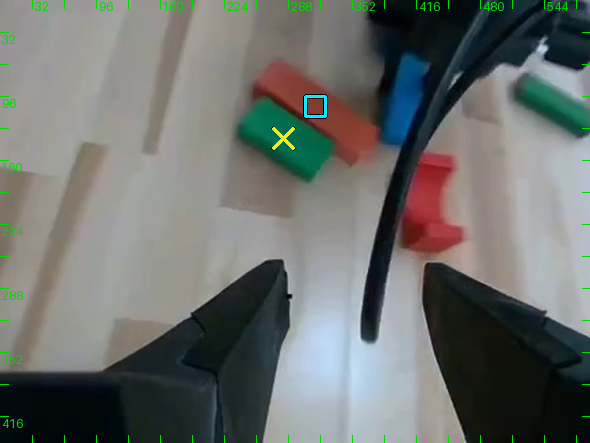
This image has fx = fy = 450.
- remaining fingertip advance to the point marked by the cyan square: 8 inches
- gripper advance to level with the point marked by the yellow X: 8 inches
